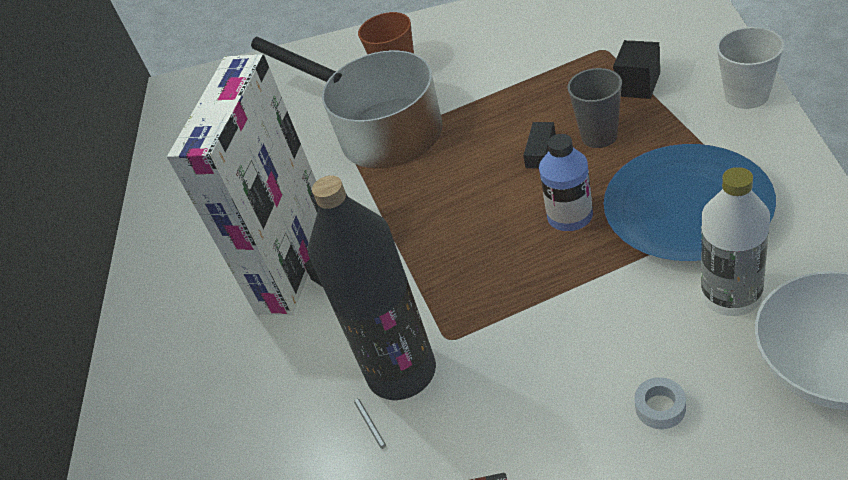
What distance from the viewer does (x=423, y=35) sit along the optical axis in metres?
1.564

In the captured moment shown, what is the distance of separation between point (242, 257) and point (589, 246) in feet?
1.453

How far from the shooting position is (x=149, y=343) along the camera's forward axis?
47.10 inches

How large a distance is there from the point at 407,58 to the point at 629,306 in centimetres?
54.8

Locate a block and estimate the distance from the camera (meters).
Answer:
(638,68), 1.285 meters

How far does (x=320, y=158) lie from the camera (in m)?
1.390

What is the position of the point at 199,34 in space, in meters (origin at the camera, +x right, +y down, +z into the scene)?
(-0.870, -0.796, 3.427)

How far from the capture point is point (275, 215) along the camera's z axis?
1.124 m

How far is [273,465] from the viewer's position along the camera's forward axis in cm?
102.2

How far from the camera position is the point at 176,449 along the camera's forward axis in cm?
106.7

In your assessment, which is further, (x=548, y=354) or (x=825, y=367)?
(x=548, y=354)

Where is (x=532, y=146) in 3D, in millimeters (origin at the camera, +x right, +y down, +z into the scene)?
(155, -133, 1262)

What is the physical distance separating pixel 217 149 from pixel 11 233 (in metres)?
0.298

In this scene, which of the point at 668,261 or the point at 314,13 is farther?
the point at 314,13

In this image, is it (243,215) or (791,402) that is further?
(243,215)

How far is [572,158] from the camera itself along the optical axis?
110.4 cm

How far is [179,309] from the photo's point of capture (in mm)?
1228

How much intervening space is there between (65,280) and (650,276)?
0.762 meters
